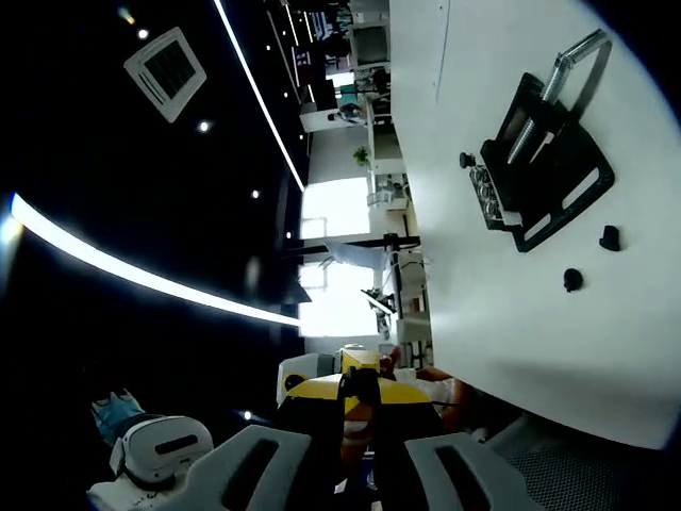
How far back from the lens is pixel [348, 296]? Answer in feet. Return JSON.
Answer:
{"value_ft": 14.2}
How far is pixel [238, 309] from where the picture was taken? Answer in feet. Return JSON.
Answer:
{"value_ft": 6.2}
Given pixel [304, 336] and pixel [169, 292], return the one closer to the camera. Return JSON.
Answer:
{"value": "pixel [169, 292]"}
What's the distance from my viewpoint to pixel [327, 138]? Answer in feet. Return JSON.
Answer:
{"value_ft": 15.6}
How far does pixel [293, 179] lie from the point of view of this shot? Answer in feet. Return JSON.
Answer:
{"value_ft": 13.6}
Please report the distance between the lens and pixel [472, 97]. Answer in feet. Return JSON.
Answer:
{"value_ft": 0.8}
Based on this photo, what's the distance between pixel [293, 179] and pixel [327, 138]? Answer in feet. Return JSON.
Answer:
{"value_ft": 5.2}
